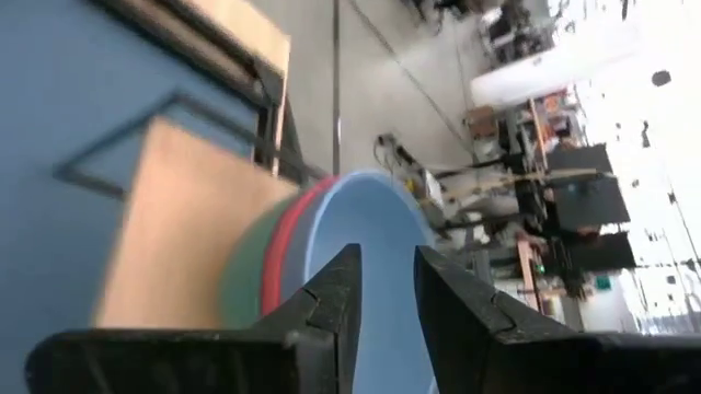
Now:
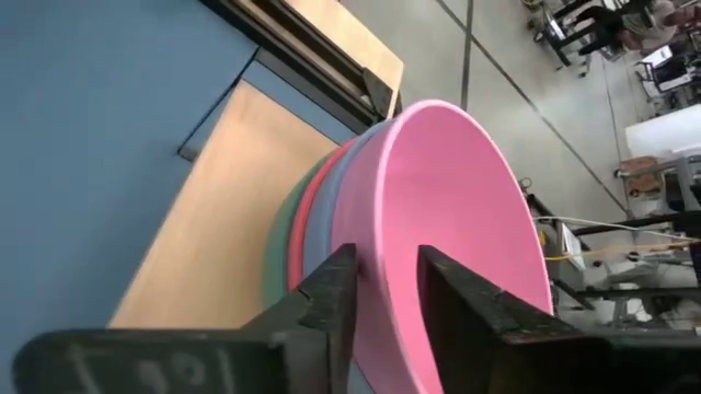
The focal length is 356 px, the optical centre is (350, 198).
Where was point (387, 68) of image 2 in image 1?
[275, 50]
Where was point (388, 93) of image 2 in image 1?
[280, 83]
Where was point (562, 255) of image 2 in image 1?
[427, 198]
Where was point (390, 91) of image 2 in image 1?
[282, 80]
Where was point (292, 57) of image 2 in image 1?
[174, 44]
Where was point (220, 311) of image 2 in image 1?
hidden
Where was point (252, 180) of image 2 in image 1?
[188, 227]
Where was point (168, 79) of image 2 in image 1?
[19, 80]
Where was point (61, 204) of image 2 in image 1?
out of view
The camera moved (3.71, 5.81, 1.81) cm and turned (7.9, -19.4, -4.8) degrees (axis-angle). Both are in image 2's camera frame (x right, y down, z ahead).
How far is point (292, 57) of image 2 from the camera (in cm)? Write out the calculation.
In image 1: (174, 44)
Lens distortion: small
Without the rotation = (174, 44) rotated by (-7.9, 19.4, 4.8) degrees = (321, 103)
Shift in y = 103 − 57 = 46 px
Pixels from centre = 103 − 198 = -95 px
Depth = (focal length × move down − pixels from centre × move ahead) ÷ shift = (356 × 5.81 − (-95) × 1.81) ÷ 46 = (2068.36 − (-171.95)) ÷ 46 = 2240.31 ÷ 46 = 48.7 cm
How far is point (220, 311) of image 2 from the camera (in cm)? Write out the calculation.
In image 1: hidden, so can't triangulate
Depth by eye ≈ 18.8 cm
